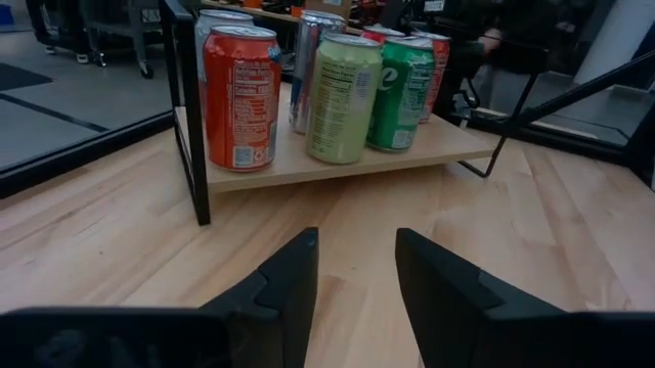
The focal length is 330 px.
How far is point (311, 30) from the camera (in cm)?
35.2
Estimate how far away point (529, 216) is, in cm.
41.0
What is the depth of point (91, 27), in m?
3.06
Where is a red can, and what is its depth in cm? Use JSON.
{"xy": [238, 97], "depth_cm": 26.8}
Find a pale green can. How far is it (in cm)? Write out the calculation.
Pixel: (343, 97)
Endpoints: (310, 94), (373, 104)
Size in pixels = √((373 - 310)² + (104 - 94)²) = 64 px
Actual size ≈ 6.2 cm
Distance = focal length × actual size / size in pixels = 330 × 6.2 / 64 = 32.0 cm
